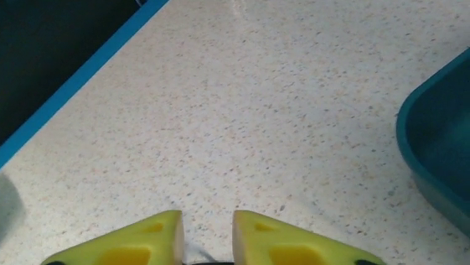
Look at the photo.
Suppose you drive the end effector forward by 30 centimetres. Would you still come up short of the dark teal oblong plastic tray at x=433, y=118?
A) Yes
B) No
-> B)
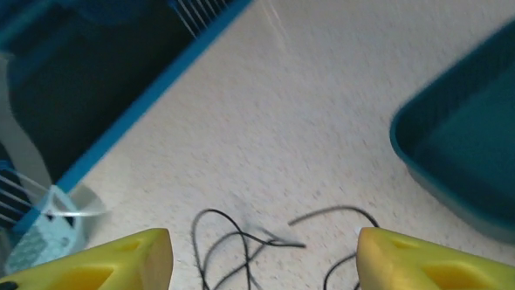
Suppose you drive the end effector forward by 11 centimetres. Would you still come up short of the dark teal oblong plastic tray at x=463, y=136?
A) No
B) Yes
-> B)
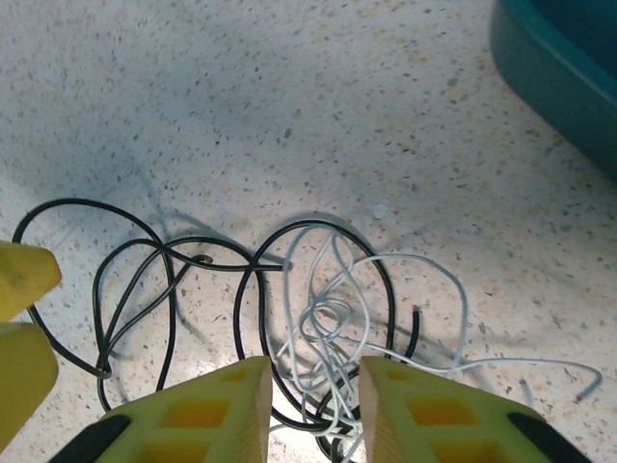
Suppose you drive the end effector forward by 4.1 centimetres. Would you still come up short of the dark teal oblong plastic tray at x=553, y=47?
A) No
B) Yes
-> B)
